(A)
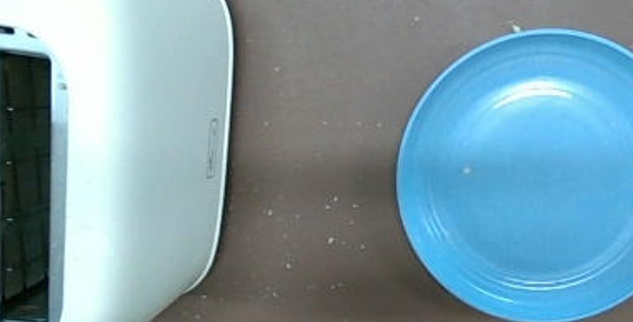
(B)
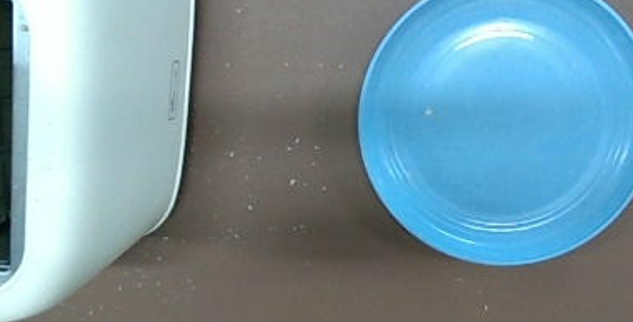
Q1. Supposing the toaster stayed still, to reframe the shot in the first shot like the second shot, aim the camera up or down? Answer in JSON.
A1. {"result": "down"}

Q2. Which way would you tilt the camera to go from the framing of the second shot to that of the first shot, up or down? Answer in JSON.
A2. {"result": "up"}

